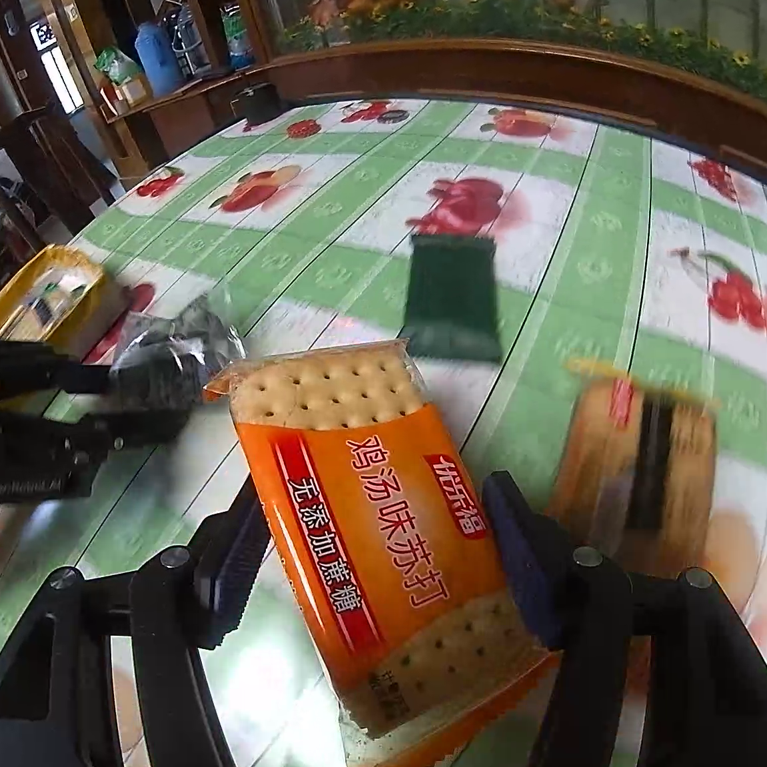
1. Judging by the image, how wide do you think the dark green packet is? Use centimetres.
5.1 cm.
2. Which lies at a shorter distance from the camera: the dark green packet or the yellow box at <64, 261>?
The dark green packet.
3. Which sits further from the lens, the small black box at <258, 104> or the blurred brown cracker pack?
The small black box.
